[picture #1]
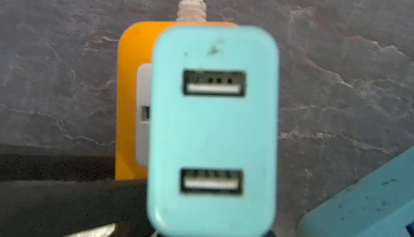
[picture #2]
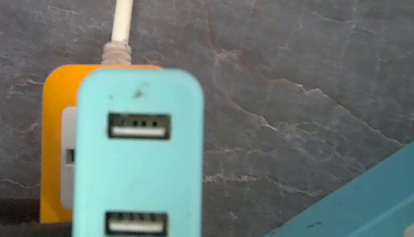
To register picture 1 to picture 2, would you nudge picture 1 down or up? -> down
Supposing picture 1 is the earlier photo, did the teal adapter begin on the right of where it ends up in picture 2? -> yes
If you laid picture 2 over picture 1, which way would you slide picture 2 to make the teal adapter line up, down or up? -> up
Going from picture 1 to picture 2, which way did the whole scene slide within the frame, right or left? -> left
